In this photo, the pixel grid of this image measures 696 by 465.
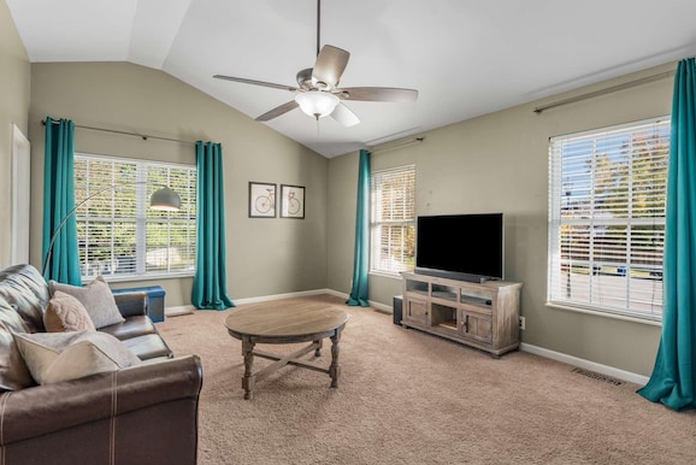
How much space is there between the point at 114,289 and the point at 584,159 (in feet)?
18.1

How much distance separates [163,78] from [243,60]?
160 centimetres

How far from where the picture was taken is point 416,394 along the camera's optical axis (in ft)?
8.82

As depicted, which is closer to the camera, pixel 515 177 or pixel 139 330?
pixel 139 330

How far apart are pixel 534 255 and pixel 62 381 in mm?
3718

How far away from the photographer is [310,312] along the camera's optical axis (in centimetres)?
306

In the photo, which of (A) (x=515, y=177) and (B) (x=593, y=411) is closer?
(B) (x=593, y=411)

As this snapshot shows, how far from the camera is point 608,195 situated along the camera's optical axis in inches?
124

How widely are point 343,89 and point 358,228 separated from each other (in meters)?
3.32

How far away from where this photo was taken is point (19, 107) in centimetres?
355

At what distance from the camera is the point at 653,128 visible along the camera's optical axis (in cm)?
291

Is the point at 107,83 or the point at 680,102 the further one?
the point at 107,83

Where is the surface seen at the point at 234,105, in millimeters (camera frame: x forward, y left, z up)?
(5373, 1694, 1887)

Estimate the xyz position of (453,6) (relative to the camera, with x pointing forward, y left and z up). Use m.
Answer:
(2.73, -0.79, 1.69)

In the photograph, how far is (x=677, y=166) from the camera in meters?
2.63

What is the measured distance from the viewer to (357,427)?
224cm

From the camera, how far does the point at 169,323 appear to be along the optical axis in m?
4.48

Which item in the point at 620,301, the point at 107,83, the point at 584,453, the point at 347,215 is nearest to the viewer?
the point at 584,453

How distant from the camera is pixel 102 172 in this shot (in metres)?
4.59

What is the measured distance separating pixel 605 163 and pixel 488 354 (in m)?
2.03

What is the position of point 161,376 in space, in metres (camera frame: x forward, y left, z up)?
(1.38, 0.72, -0.55)

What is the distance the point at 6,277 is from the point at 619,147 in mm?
4499

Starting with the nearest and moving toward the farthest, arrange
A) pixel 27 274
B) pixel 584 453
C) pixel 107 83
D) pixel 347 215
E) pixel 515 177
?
1. pixel 584 453
2. pixel 27 274
3. pixel 515 177
4. pixel 107 83
5. pixel 347 215
